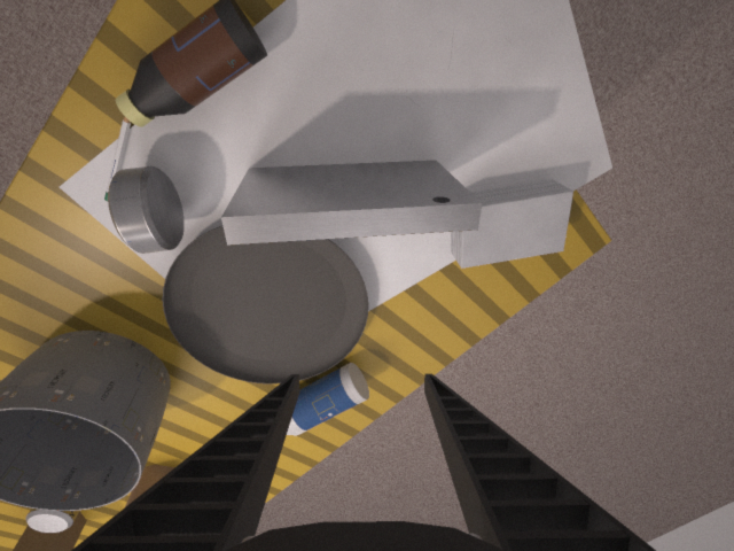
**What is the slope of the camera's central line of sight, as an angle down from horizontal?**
58 deg

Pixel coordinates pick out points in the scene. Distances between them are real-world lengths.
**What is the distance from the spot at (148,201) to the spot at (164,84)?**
0.10 m

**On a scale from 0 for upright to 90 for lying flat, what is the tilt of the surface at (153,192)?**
0 deg

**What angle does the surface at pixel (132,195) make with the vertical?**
51 deg

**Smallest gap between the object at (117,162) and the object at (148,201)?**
0.02 m

